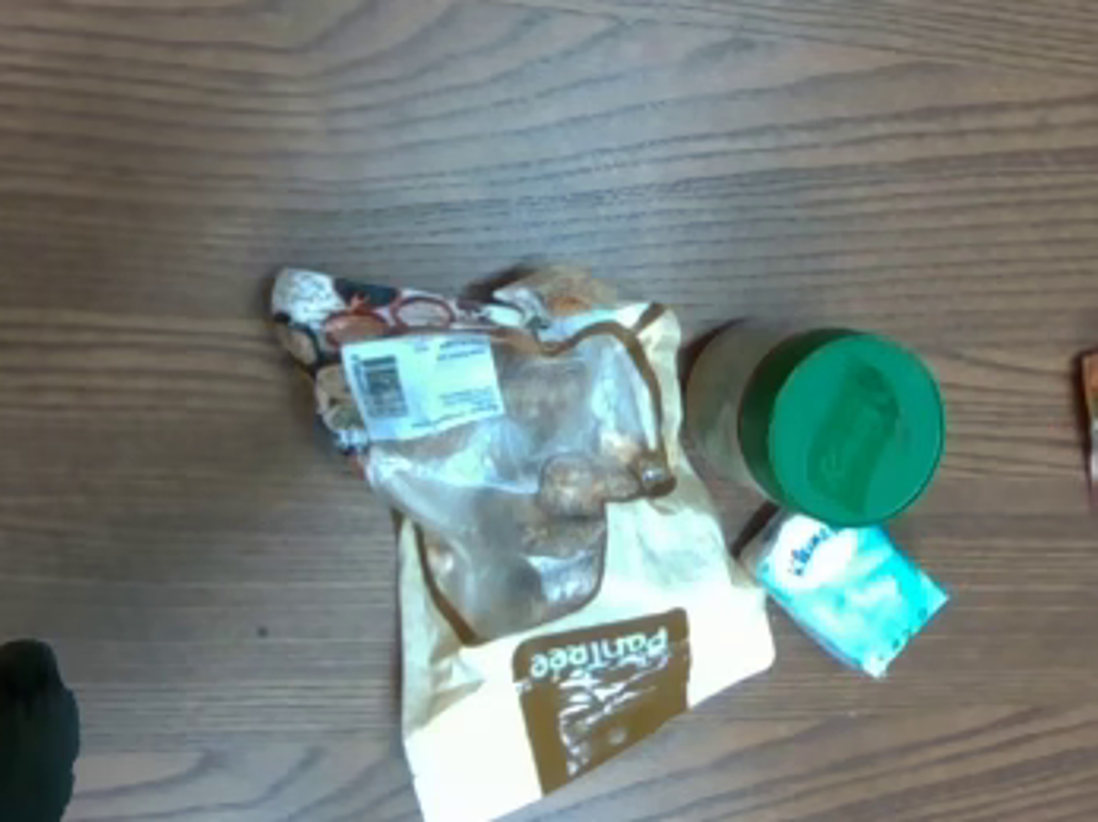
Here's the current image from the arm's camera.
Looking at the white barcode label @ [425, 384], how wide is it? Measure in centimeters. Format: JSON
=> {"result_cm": 4.8}
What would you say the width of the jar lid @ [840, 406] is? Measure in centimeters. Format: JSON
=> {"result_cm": 7.1}
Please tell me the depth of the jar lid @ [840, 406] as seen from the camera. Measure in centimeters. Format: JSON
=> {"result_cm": 34.1}
